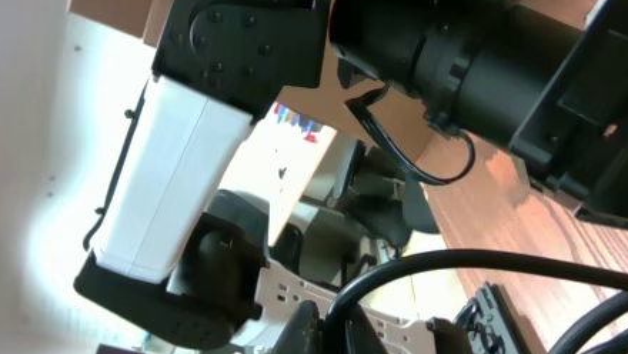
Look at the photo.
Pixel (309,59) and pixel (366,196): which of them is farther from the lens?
Pixel (366,196).

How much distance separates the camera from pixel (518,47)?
About 16.4 centimetres.

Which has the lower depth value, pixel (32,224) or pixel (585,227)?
Pixel (585,227).

